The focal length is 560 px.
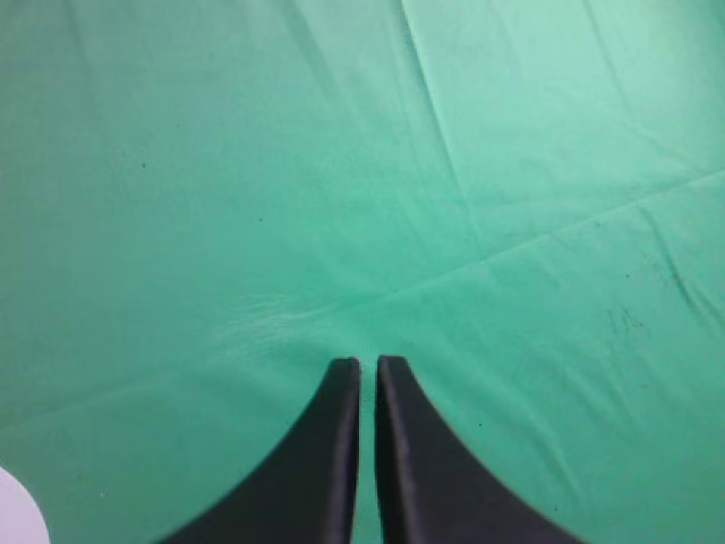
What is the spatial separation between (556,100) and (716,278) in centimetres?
24.8

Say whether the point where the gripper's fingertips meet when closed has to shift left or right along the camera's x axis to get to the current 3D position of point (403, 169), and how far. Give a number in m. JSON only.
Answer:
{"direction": "right", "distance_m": 0.027}

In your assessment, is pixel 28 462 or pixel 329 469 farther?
pixel 28 462

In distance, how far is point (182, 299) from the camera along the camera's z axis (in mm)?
301

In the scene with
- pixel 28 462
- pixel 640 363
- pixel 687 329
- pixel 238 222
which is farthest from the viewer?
pixel 687 329

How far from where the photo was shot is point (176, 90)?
32.1cm

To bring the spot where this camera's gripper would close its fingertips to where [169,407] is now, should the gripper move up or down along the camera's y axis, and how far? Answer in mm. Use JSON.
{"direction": "down", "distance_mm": 47}

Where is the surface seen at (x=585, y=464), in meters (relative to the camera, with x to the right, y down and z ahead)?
(0.166, 0.157, 0.419)

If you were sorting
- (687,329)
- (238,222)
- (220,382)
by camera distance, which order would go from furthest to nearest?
(687,329), (238,222), (220,382)

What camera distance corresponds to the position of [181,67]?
12.80 inches

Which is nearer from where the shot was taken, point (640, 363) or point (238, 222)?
point (238, 222)

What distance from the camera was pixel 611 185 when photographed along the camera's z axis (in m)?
0.50

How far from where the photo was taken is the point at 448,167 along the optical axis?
411 mm

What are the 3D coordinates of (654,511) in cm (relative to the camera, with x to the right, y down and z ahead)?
(23.0, 20.4, 44.4)

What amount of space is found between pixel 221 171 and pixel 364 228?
0.320 feet

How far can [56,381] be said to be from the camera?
0.874 ft

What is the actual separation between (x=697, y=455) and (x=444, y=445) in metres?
0.51

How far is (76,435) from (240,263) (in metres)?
0.12

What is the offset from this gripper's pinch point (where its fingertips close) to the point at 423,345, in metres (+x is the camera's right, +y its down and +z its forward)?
(0.038, 0.029, 0.249)

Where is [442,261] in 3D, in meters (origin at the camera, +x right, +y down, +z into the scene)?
(0.056, 0.006, 0.391)

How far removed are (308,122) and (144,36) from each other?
0.10 metres

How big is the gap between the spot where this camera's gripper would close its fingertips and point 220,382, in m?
0.20

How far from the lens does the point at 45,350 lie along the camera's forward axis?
0.875ft

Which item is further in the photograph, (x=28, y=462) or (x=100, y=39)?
(x=100, y=39)

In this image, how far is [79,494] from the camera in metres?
0.26

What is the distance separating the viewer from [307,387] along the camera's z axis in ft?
1.07

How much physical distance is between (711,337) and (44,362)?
0.55 meters
